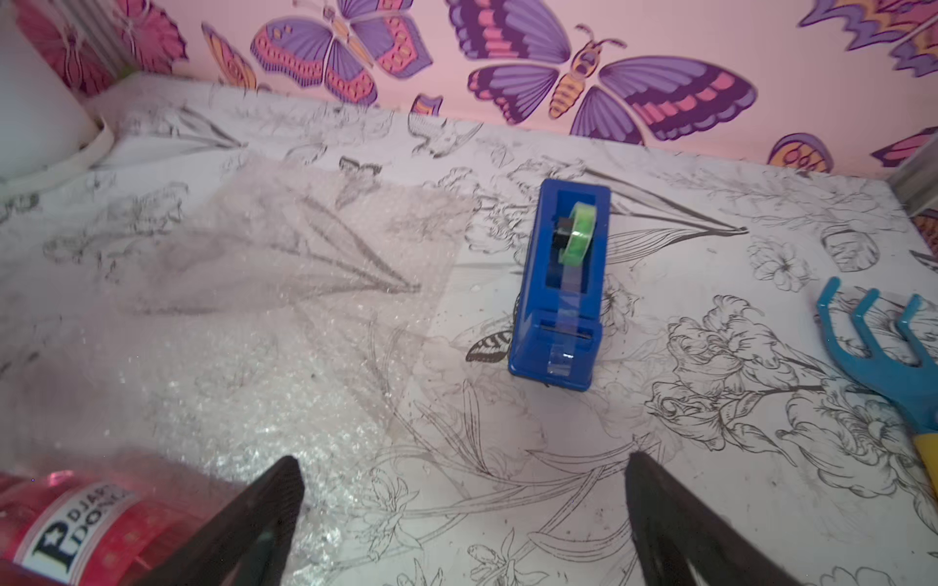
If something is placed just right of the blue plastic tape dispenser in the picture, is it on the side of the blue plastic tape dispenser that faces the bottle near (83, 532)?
no

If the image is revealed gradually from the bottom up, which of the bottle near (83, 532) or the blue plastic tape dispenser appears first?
the bottle

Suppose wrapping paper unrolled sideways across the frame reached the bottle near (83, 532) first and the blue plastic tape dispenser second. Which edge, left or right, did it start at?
left

